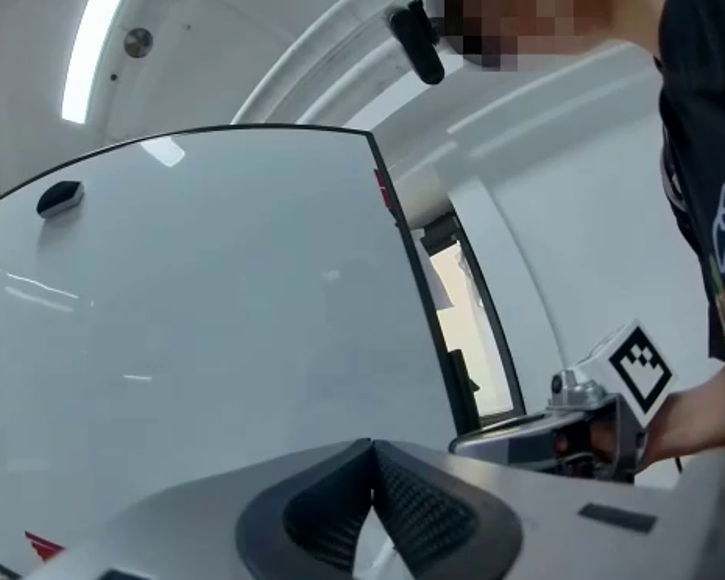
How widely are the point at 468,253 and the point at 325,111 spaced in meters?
0.749

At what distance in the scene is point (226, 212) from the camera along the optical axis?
1.190 ft

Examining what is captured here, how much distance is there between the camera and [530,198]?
0.568 meters

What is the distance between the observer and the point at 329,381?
281 millimetres

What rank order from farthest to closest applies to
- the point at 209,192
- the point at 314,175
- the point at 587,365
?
the point at 314,175
the point at 209,192
the point at 587,365

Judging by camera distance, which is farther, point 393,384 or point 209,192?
point 209,192

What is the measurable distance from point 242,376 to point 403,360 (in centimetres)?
21.3

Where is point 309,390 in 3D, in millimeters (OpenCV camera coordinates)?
(-67, 124, 270)

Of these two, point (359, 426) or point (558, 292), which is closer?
point (359, 426)

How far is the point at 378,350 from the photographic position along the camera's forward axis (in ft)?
1.030

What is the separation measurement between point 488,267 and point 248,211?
55.6 cm

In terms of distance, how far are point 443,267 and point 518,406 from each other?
618mm

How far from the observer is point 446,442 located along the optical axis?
0.271 m

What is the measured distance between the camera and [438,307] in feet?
1.210

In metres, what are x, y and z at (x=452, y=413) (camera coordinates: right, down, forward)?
(0.129, 0.174, 0.291)

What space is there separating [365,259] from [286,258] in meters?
0.123

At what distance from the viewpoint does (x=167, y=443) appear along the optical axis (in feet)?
0.652

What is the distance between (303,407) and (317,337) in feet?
0.302

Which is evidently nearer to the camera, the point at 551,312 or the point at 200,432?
the point at 200,432

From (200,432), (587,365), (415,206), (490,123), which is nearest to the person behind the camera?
(587,365)

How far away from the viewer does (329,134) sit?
20.79 inches

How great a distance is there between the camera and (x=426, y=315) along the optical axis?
14.00 inches

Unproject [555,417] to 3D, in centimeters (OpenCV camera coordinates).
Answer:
(14.7, 9.2, 13.0)
